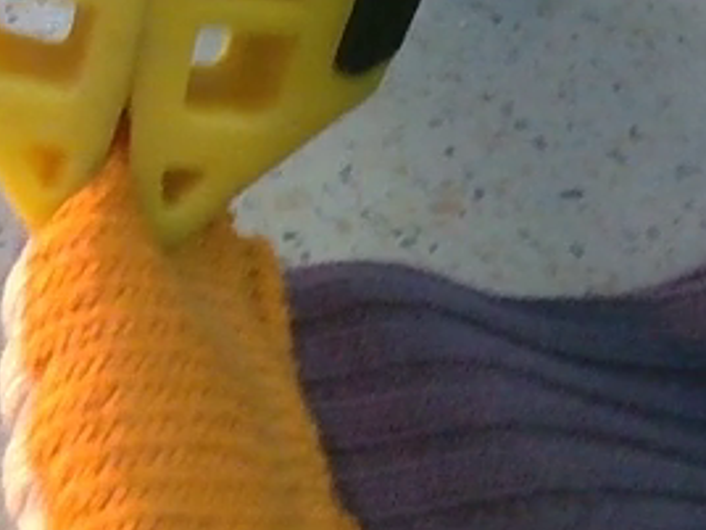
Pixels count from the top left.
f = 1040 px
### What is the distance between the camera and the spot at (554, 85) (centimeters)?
Roughly 21.1 centimeters

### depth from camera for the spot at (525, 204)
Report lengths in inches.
Roughly 7.5 inches

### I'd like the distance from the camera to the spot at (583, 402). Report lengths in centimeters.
Roughly 15.5 centimeters

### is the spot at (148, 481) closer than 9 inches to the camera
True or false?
True

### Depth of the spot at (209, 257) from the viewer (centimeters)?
Roughly 12.1 centimeters

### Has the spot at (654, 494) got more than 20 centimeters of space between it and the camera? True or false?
False

